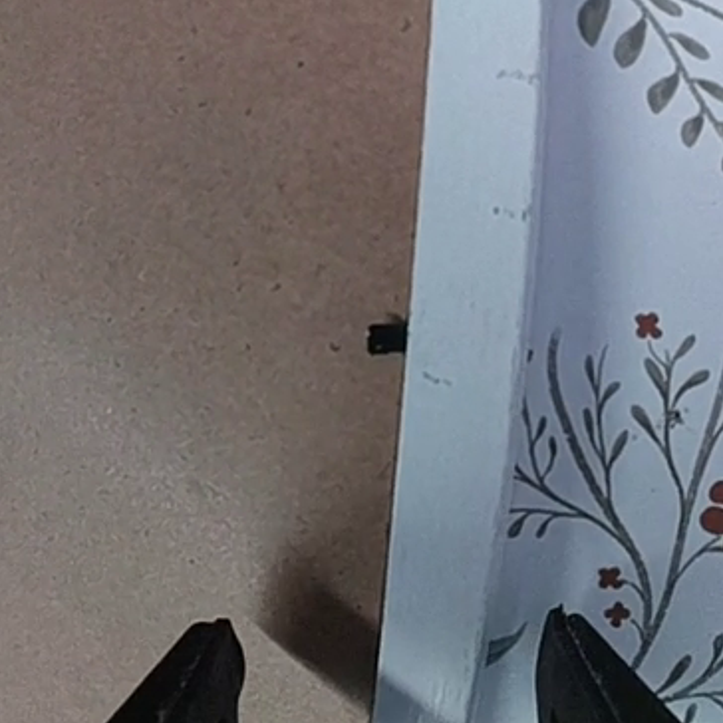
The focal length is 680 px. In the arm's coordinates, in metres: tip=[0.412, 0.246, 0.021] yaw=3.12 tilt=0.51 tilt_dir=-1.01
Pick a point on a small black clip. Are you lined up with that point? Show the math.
Small black clip: pixel (388, 338)
Spot straight below the gripper: (393, 642)
Offset right in the picture ≈ 0.000 m
Offset up in the picture ≈ 0.047 m
Picture right, in the arm's axes = (cos(yaw), sin(yaw)) = (cos(3.12), sin(3.12)) = (-1.000, 0.022)
Picture up, in the arm's axes = (-sin(yaw), cos(yaw)) = (-0.022, -1.000)
Move = offset right × picture right + offset up × picture up = 0.000 × (-1.000, 0.022) + 0.047 × (-0.022, -1.000) = (-0.001, -0.047) m
New position = tip + move = (0.412, 0.246) + (-0.001, -0.047) = (0.411, 0.199) m
Distance to move = √((-0.001)² + (-0.047)²) = 0.047 m
Lined up (within 0.02 m)? 0.047 ≥ 0.02, so no
